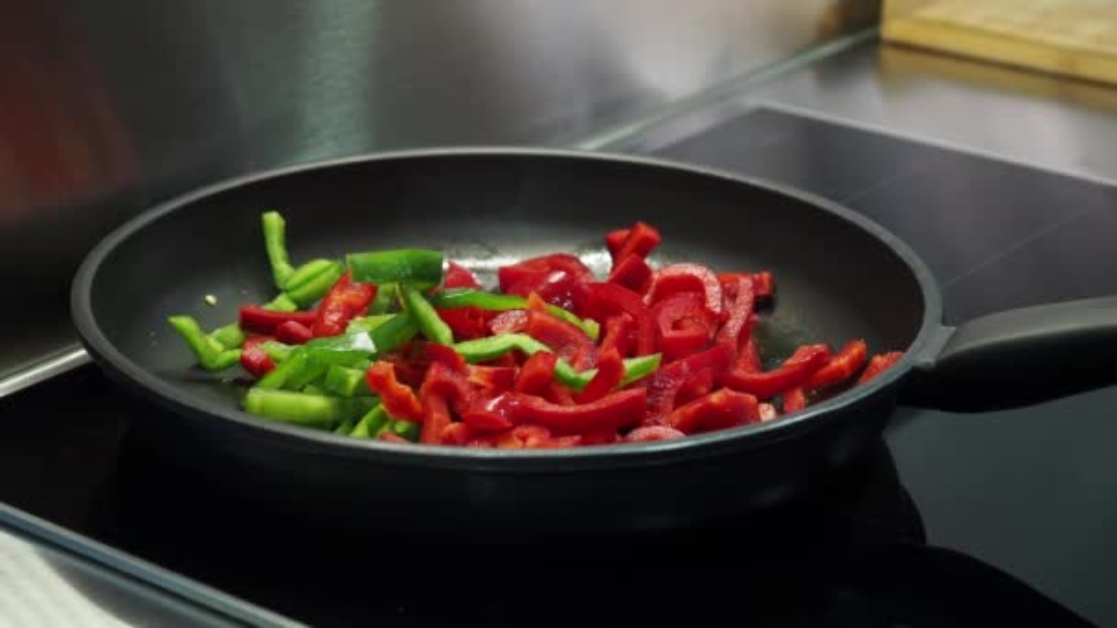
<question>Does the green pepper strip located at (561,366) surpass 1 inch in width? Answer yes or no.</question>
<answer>no</answer>
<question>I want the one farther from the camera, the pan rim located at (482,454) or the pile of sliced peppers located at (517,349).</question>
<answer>the pile of sliced peppers</answer>
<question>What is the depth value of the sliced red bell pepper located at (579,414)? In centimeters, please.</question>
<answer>69.6 centimeters</answer>
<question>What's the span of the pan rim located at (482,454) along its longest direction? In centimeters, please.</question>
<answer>24.8 centimeters</answer>
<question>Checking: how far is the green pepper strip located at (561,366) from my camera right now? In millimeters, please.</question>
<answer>718 millimeters</answer>
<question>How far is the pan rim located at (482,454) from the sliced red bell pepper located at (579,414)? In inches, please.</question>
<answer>3.0 inches</answer>
